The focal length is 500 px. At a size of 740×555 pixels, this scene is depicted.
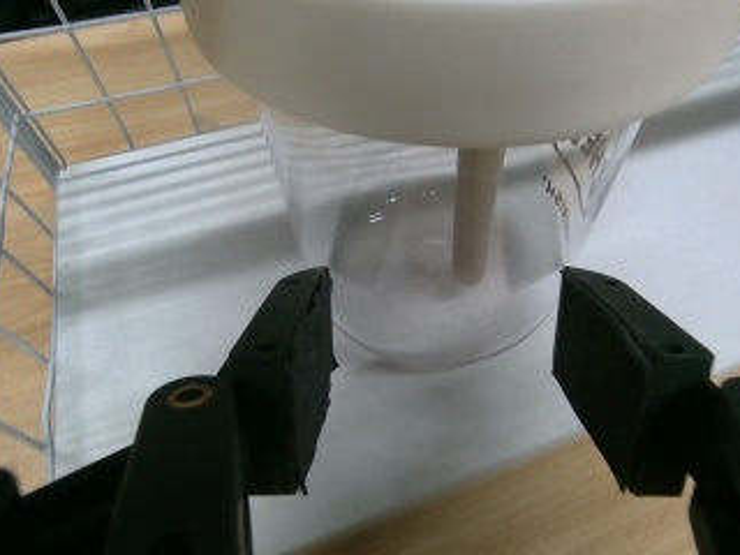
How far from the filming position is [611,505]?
0.419 feet

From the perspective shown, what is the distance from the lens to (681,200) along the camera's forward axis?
0.165 m

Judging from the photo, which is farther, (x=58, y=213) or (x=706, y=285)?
(x=58, y=213)

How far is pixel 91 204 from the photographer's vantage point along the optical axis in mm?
178

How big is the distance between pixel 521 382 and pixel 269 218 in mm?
95

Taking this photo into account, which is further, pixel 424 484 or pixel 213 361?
pixel 213 361

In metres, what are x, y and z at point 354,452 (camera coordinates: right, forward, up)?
(-0.004, 0.125, -0.043)

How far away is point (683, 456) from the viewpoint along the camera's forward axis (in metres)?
0.069

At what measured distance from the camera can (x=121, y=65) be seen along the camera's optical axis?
25.5 centimetres

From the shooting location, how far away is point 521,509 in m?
0.129

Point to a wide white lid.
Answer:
(472, 56)

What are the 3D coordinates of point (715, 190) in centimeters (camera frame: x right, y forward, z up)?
(12.0, 16.7, 3.0)

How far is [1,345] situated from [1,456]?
38 mm

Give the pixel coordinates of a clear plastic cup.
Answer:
(426, 243)

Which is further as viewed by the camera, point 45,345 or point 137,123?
point 137,123

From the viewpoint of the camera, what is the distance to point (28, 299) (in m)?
0.175

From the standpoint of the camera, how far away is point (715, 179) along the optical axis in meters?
0.170

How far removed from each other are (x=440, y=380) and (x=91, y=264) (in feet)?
0.379

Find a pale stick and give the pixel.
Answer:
(477, 213)

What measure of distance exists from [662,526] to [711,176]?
11.9 centimetres
